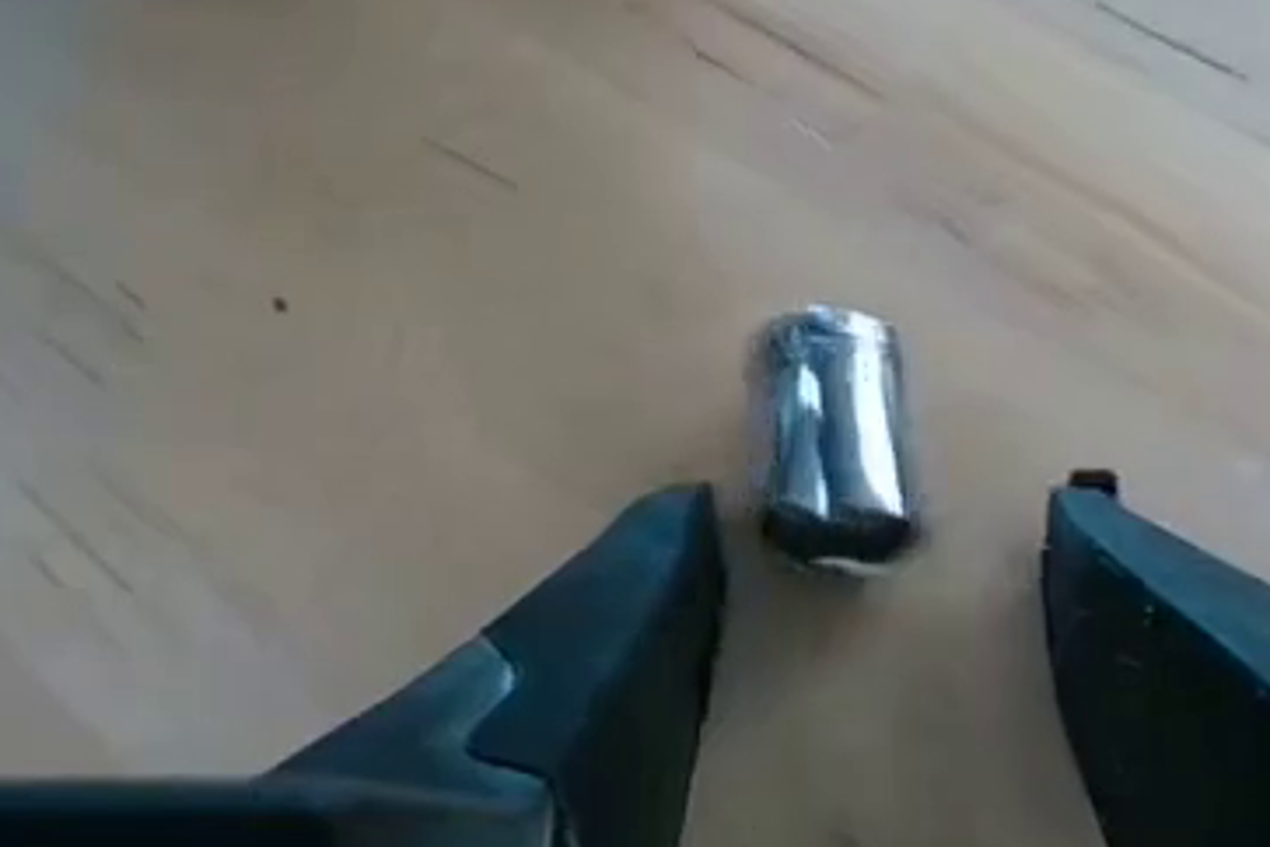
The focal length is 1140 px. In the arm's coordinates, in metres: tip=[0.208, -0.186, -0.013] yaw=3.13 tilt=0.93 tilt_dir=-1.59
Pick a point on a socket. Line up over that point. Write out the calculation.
Socket: pixel (827, 439)
Where the gripper would land: (881, 534)
Gap right in the image ~ -0.005 m
Gap up in the image ~ 0.006 m
Image right, in the arm's axes = (cos(yaw), sin(yaw)) = (cos(3.13), sin(3.13)) = (-1.000, 0.012)
Image up, in the arm's axes = (-sin(yaw), cos(yaw)) = (-0.012, -1.000)
Move = gap right * image right + gap up * image up = -0.005 * (-1.000, 0.012) + 0.006 * (-0.012, -1.000) = (0.005, -0.006) m
New position = tip + move = (0.208, -0.186) + (0.005, -0.006) = (0.213, -0.192) m
Length of the move = sqrt(0.005**2 + (-0.006)**2) = 0.008 m
Lined up already (within 0.02 m)? 0.008 < 0.02, so yes
